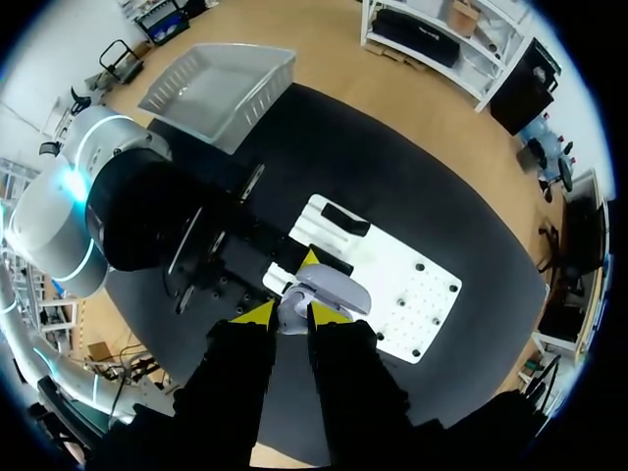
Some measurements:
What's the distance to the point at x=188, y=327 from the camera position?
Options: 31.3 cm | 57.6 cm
31.3 cm
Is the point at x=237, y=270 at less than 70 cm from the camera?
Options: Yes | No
Yes
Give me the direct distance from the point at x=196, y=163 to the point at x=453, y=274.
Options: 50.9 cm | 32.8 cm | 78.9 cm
50.9 cm
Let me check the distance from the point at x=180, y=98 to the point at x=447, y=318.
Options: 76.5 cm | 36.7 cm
76.5 cm
